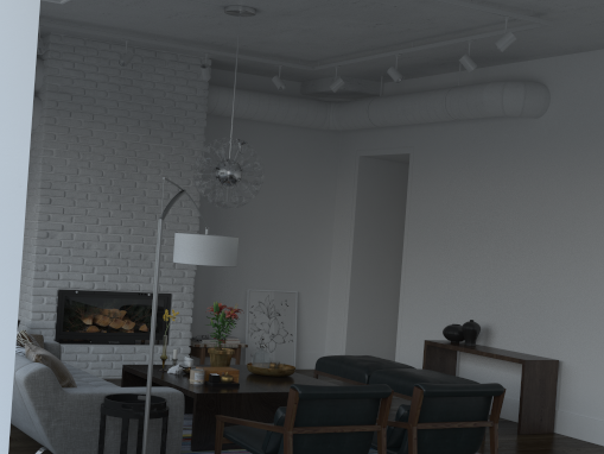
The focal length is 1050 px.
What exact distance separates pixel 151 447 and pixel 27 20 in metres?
3.21

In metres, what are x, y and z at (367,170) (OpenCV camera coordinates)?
(0.73, -0.63, 11.84)

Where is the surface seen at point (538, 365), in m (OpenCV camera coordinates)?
(1.96, 1.15, 8.76)

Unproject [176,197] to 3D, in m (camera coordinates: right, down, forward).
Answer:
(-0.67, -0.16, 5.63)

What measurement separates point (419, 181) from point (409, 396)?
3.15 meters

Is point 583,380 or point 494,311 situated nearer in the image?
point 583,380

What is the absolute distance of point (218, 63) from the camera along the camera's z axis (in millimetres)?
10906

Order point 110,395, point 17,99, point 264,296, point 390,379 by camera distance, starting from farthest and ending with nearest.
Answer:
point 264,296 > point 390,379 > point 110,395 > point 17,99

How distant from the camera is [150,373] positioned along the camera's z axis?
5.17 metres

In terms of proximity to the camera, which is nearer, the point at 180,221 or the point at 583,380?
the point at 583,380

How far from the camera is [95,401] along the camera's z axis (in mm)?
5935

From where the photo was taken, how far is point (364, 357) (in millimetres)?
9350

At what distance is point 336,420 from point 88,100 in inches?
203

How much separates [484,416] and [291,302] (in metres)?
5.49

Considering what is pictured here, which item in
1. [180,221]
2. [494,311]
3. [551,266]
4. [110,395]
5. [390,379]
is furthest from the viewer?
[180,221]

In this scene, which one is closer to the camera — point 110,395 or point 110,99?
point 110,395

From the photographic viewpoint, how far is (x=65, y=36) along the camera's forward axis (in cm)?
983

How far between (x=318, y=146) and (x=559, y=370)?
4.20 m

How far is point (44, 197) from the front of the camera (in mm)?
9738

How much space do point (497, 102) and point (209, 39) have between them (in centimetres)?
265

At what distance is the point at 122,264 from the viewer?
400 inches

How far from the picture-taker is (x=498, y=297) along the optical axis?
31.7 ft

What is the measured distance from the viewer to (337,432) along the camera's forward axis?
19.2ft
